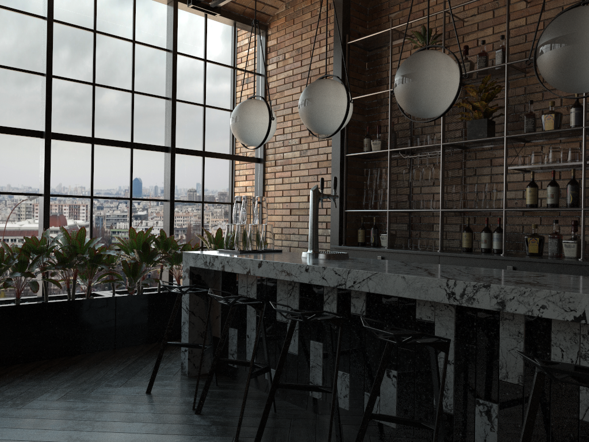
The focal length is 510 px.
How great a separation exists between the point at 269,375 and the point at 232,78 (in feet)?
12.9

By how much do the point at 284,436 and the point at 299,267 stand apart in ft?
2.91

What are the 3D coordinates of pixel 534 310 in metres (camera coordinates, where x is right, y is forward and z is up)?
(0.87, 1.86, -0.33)

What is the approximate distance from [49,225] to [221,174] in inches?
76.2

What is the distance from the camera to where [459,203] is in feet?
14.3

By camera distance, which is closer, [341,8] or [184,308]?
[184,308]

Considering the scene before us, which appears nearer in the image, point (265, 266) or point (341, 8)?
point (265, 266)

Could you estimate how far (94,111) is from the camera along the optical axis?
485 cm

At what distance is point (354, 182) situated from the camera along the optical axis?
540cm

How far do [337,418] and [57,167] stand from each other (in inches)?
136

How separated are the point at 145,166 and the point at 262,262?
2670mm

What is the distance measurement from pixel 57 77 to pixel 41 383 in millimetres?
2694

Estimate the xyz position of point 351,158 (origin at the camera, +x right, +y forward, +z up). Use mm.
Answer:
(601, 5361, 656)

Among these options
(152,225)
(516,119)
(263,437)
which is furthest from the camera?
(152,225)

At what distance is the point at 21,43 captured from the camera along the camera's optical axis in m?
4.44

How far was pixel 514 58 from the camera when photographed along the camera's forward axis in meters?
4.31

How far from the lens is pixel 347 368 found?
2.81m

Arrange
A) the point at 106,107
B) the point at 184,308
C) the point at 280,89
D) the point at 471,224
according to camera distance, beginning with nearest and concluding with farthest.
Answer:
1. the point at 184,308
2. the point at 471,224
3. the point at 106,107
4. the point at 280,89

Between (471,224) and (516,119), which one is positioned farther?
(471,224)

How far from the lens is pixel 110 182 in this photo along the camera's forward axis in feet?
16.3

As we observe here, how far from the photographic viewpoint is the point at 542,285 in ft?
6.44

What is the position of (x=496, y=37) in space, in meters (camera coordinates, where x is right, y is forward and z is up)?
(1.76, 4.43, 1.60)

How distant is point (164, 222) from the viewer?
17.6 feet
